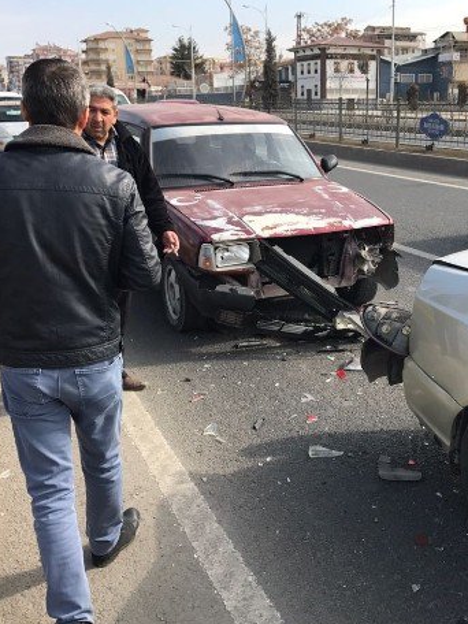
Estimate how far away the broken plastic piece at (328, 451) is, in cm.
424.2
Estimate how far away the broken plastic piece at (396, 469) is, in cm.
394.3
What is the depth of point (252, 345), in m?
6.000
